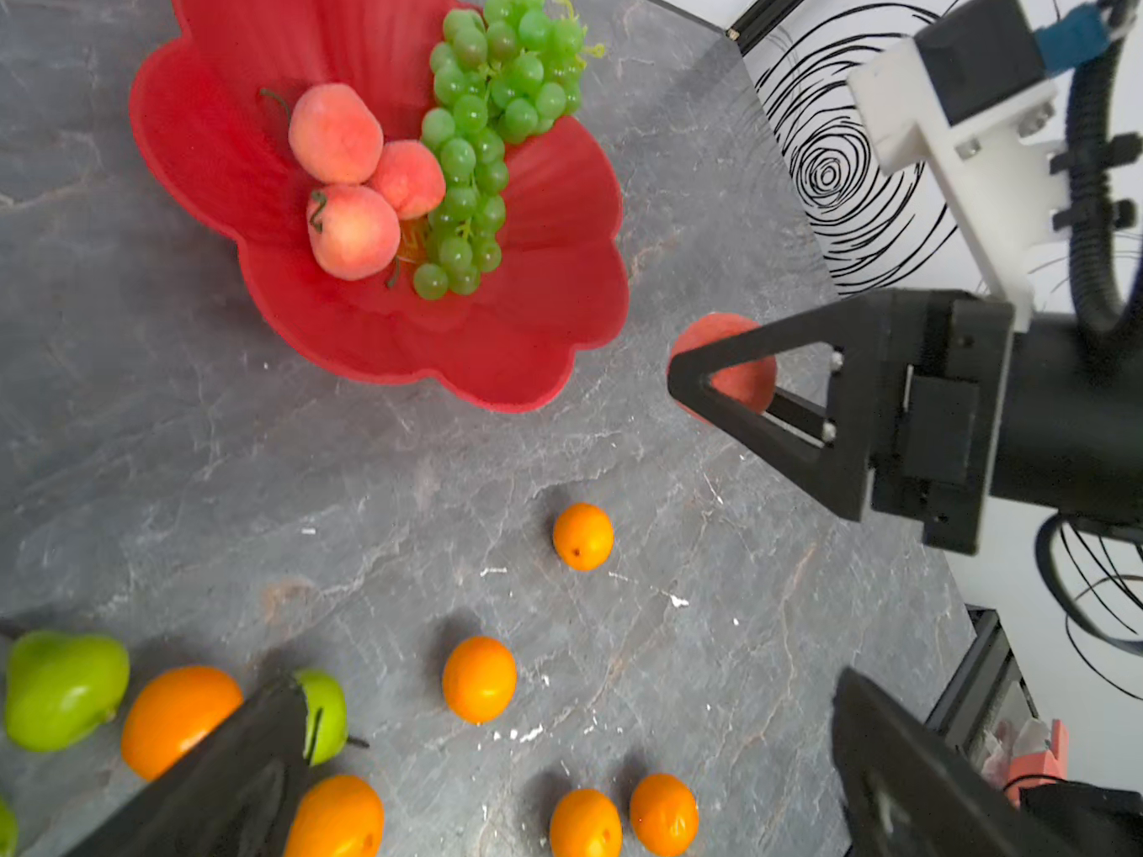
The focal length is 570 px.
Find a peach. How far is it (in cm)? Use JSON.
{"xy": [333, 131], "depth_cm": 25.5}
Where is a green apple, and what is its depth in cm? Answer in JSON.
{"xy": [64, 671], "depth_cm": 16.8}
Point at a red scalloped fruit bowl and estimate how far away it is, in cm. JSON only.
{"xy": [294, 19], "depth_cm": 28.8}
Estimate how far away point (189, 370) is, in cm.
23.7
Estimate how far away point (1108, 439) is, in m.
0.153
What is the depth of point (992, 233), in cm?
16.7
